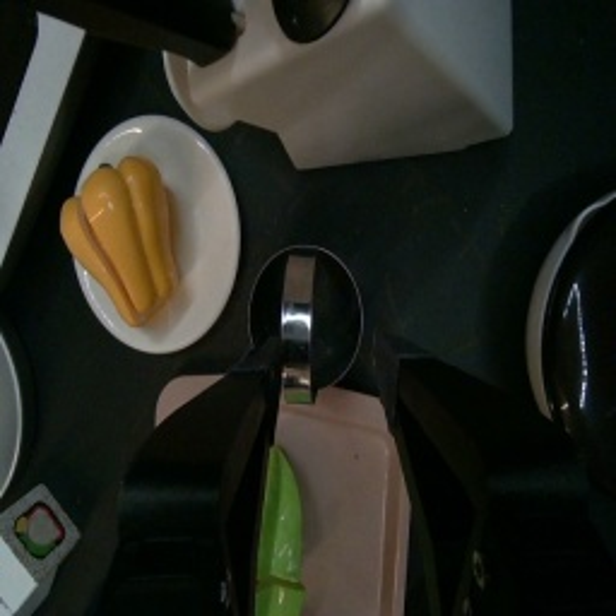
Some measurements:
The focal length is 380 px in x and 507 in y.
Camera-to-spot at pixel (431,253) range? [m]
The camera is 0.22 meters from the spot at pixel (431,253).
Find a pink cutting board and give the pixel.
(326,508)
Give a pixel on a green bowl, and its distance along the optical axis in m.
No green bowl in view, so I can't say.
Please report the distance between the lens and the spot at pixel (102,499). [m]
The camera is 0.26 meters from the spot at pixel (102,499).
